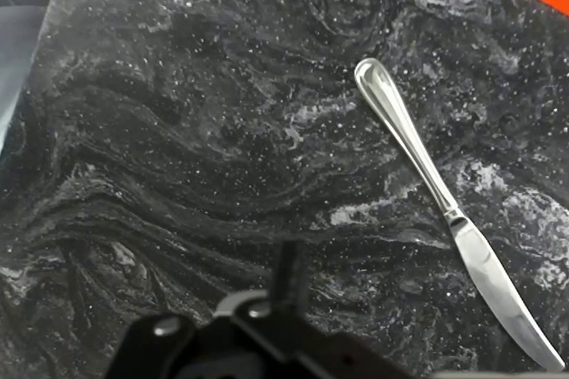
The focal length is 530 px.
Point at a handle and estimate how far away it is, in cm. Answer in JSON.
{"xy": [372, 76], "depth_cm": 32.2}
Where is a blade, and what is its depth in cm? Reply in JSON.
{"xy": [489, 276], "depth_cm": 33.2}
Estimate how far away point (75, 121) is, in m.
0.39
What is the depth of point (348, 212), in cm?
35.1
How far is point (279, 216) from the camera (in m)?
0.36
